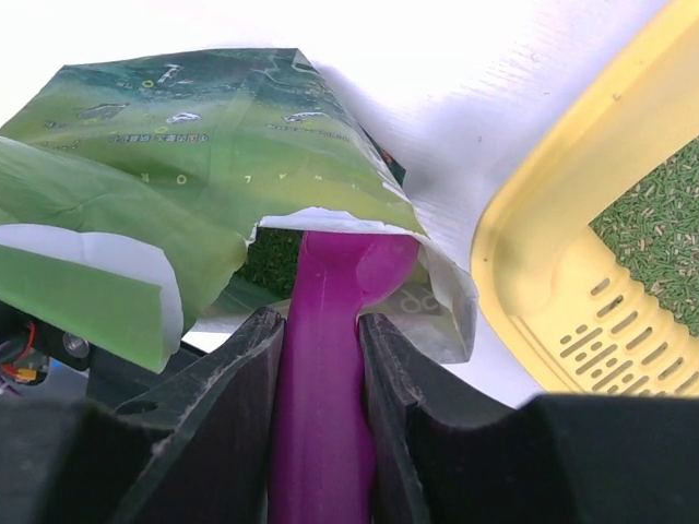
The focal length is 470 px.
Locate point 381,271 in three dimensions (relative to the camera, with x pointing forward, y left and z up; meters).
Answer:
(0.154, -0.010, -0.003)

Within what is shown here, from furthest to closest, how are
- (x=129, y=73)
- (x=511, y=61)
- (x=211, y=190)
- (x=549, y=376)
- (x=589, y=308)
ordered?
(x=511, y=61), (x=549, y=376), (x=589, y=308), (x=129, y=73), (x=211, y=190)

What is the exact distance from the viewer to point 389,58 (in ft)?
1.040

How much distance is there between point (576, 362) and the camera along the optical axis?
0.264 meters

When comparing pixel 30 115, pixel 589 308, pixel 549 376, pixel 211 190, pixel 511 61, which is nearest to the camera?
pixel 211 190

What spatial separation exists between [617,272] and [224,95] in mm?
222

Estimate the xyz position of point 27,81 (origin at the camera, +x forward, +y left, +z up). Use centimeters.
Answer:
(38.1, 27.1, 15.2)

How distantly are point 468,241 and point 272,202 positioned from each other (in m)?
0.225

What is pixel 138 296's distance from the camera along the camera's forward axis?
10.6cm

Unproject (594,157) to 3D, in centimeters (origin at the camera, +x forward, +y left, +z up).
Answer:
(21.7, -11.1, 4.7)

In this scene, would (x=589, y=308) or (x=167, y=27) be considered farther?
(x=167, y=27)

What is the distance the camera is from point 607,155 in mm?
213

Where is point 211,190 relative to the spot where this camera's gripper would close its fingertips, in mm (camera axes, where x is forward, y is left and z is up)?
(12, 39, 42)

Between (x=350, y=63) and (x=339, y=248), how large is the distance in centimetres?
21.6

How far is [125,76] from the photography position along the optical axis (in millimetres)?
227

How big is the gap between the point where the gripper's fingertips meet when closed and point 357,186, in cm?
4.6

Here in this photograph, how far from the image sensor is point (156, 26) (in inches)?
13.52

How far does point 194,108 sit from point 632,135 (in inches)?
7.44

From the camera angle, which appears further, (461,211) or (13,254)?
(461,211)

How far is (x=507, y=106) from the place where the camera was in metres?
0.311

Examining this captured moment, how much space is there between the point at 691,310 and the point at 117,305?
35.6 cm

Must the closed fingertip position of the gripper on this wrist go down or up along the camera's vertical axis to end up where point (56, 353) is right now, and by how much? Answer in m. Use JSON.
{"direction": "down", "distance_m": 0.076}

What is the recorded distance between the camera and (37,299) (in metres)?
0.098

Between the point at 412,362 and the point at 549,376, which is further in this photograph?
the point at 549,376

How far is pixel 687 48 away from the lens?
201 mm

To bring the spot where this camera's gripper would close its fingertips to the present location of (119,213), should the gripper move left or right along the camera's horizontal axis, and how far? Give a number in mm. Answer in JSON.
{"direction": "left", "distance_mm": 49}

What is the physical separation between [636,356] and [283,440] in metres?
0.235
